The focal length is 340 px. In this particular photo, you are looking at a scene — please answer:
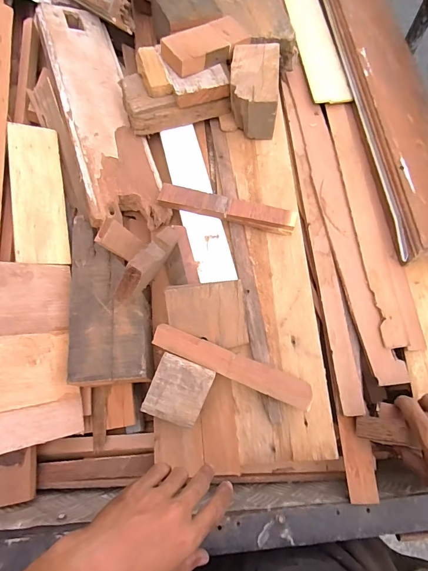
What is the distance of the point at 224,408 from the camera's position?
1.596 ft

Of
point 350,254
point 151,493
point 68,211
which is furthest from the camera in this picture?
point 68,211

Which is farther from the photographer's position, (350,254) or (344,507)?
(350,254)

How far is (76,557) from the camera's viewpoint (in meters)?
0.244

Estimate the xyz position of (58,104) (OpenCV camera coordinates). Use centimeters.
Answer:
(-27.4, -31.9, 60.1)

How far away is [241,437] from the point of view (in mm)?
474

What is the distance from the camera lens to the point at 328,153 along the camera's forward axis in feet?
2.003

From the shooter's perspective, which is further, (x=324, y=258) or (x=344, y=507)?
(x=324, y=258)

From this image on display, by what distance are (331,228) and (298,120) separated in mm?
240

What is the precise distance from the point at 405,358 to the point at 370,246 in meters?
0.175

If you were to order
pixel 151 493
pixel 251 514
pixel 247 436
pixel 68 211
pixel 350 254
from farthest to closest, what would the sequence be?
pixel 68 211, pixel 350 254, pixel 247 436, pixel 251 514, pixel 151 493

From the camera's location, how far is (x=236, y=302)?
49.5 cm

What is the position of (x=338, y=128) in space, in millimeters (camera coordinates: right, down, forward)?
(230, -290, 630)

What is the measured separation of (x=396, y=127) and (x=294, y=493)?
0.589 meters

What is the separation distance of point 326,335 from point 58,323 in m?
0.395

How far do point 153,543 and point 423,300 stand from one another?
18.83 inches

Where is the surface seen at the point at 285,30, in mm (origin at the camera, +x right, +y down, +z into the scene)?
(125, -446, 598)

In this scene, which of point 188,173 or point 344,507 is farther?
point 188,173

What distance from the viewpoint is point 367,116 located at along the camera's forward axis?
1.947ft

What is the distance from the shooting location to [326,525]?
1.393 ft

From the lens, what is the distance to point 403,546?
4.135 ft

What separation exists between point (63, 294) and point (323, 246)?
0.416 m

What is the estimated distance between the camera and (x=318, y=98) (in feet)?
2.151
